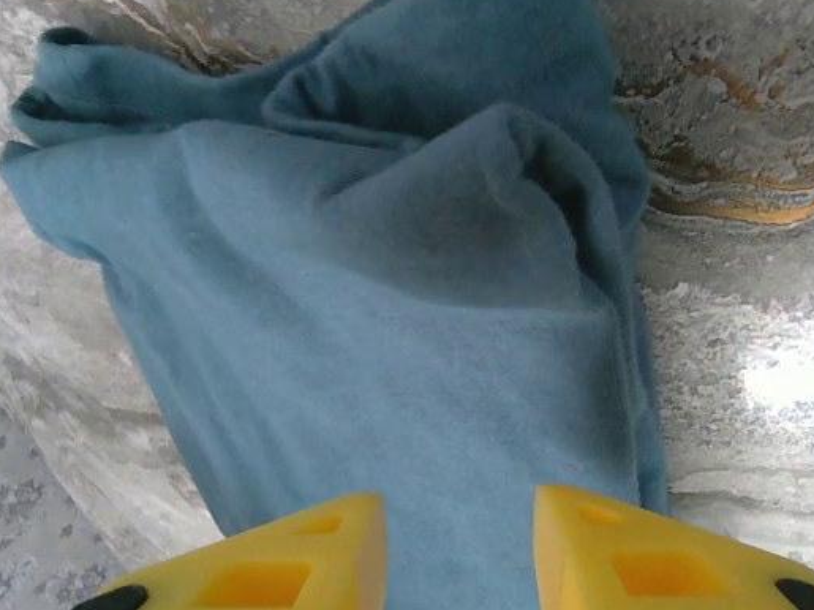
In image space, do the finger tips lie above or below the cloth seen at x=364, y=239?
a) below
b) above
a
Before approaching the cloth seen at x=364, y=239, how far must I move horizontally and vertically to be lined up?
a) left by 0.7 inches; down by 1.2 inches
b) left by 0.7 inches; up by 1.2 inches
b
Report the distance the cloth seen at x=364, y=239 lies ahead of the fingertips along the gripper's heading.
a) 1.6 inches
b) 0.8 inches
a
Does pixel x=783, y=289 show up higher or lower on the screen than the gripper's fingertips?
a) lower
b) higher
b
